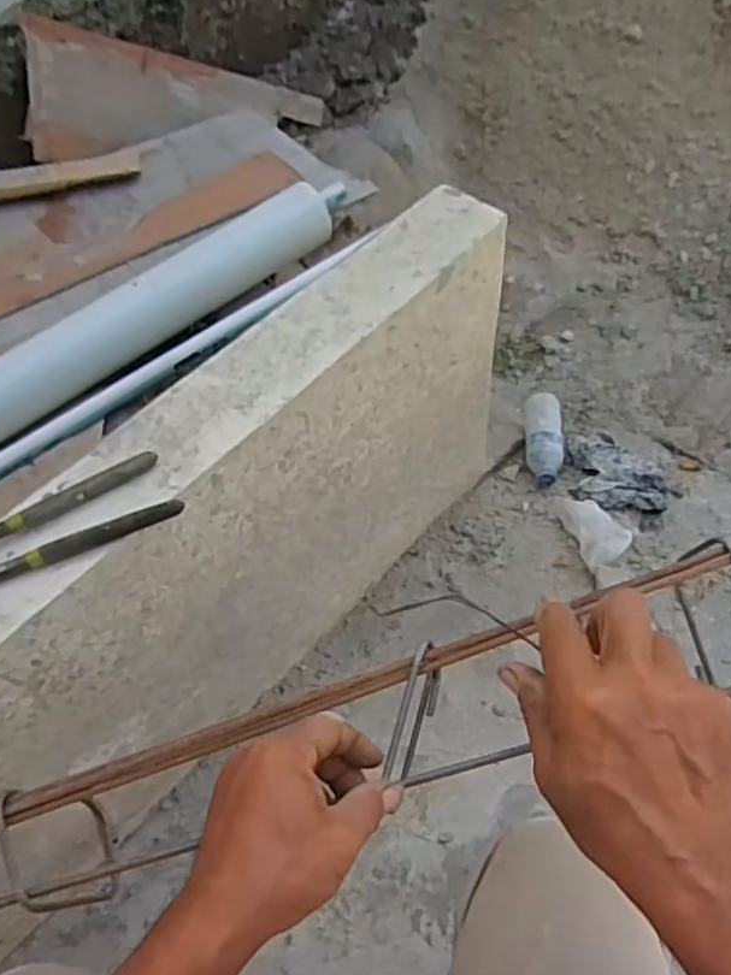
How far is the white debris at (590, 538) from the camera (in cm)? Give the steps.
Opposite edges: (566, 496), (606, 567)
True size ≈ 11.9 cm
Size in pixels = √((606 - 566)² + (567 - 496)²) = 81 px
Focal length ≈ 730 px
Depth = focal length · true size / size in pixels = 730 · 11.9 / 81 = 107.2 cm
